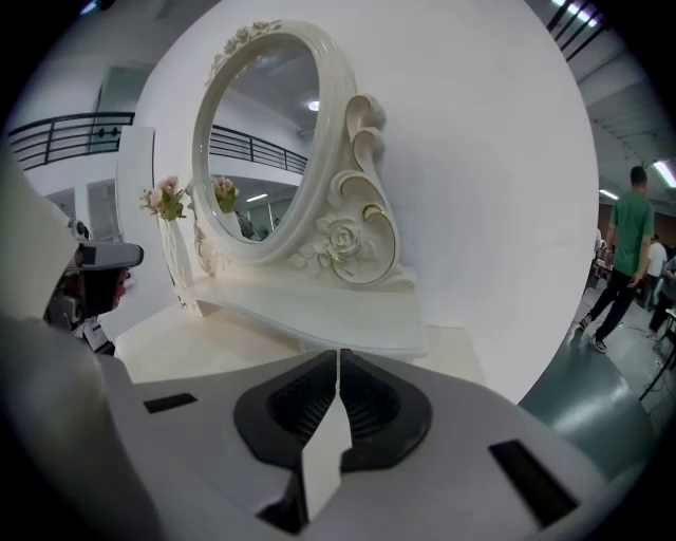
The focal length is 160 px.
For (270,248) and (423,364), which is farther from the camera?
(270,248)

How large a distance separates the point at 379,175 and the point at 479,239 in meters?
0.201

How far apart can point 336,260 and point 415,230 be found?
0.146 metres

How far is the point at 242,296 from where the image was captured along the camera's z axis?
314mm

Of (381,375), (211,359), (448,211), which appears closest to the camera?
(381,375)

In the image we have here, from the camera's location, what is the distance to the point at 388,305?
0.240 metres

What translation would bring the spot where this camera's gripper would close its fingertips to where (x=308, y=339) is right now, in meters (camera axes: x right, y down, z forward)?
(-0.030, 0.031, 0.080)

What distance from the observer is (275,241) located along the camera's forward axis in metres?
0.305

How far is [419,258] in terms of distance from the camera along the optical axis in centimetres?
26.6

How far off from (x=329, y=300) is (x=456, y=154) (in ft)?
1.064

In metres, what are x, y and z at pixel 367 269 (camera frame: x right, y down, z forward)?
(0.048, -0.003, 0.270)

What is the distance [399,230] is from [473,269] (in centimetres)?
15.3

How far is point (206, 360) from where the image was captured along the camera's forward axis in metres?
0.250

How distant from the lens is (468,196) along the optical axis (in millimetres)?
202

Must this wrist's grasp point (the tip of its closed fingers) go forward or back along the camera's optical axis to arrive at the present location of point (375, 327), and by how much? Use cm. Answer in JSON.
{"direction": "forward", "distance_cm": 8.8}

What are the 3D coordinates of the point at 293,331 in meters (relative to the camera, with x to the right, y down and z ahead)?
(-0.061, 0.079, 0.200)

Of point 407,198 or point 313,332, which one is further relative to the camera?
point 407,198

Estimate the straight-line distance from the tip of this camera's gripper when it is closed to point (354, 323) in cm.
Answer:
10.3

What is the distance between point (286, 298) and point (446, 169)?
0.356 m

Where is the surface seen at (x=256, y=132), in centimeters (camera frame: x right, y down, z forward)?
(-216.6, -363.2, 310.6)

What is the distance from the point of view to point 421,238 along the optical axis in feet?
0.833

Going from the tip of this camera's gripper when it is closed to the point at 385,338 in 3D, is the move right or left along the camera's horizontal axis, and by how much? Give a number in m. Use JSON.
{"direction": "right", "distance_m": 0.060}

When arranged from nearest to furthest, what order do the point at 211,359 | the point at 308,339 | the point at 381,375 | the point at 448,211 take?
the point at 381,375
the point at 308,339
the point at 448,211
the point at 211,359

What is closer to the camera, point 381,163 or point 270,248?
point 381,163

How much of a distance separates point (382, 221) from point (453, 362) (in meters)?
0.265

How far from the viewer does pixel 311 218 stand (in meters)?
0.266

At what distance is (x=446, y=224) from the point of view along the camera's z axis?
0.231 meters
